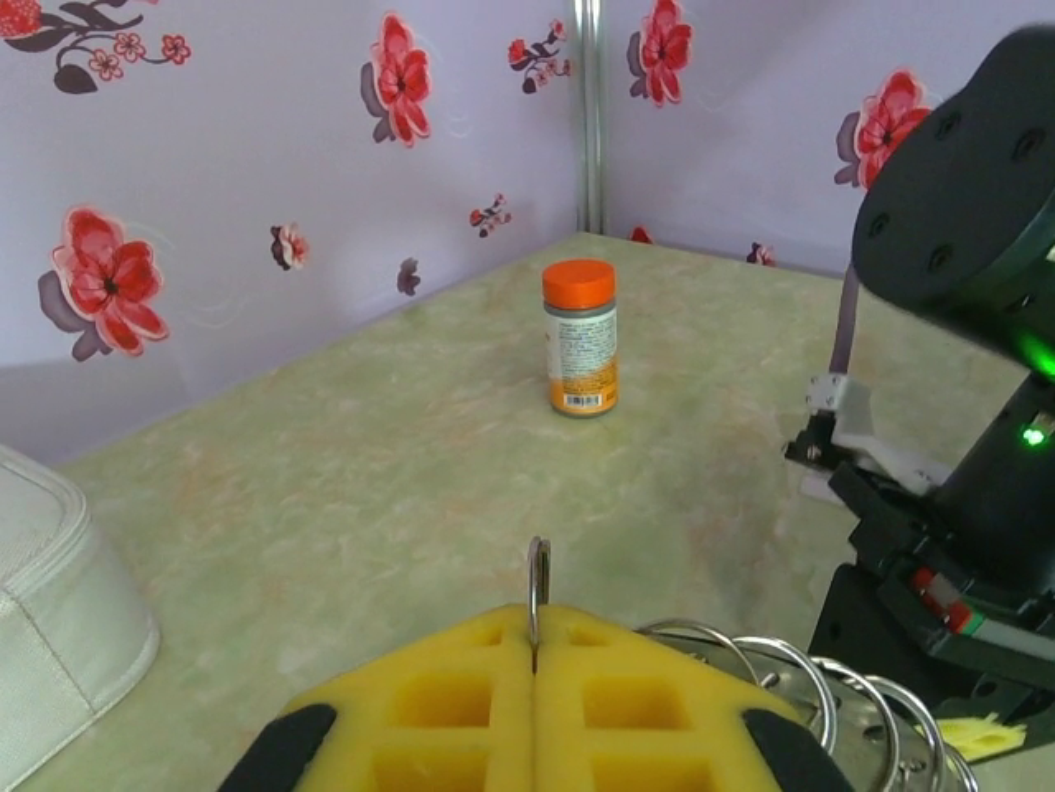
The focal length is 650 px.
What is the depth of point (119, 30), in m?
0.471
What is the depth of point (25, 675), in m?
0.270
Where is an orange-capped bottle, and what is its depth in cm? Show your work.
Pixel: (581, 284)
Edge pixels: (578, 259), (582, 416)
Apparent size = sqrt((582 - 578)^2 + (416 - 259)^2) = 157 px
Physical size ≈ 11.5 cm
Depth = focal length * physical size / apparent size = 650 * 11.5 / 157 = 47.6 cm
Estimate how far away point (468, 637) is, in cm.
8.0
